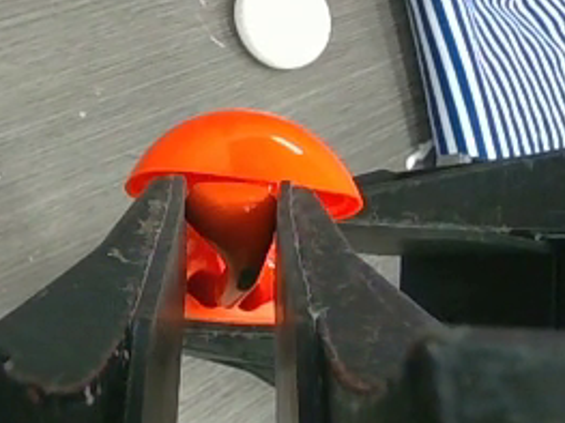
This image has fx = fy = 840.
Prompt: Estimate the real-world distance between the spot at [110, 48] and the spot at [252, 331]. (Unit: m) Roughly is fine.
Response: Going straight from the spot at [110, 48] to the spot at [252, 331] covers 0.21 metres.

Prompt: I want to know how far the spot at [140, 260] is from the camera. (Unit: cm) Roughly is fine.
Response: The spot at [140, 260] sits 11 centimetres from the camera.

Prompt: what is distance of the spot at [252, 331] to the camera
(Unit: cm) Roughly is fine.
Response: From where the picture was taken, the spot at [252, 331] is about 18 centimetres away.

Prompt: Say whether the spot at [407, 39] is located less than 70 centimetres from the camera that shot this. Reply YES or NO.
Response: YES.

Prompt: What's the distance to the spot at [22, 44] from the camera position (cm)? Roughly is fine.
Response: The spot at [22, 44] sits 33 centimetres from the camera.

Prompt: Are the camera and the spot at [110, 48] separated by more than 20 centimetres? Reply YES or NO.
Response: YES.

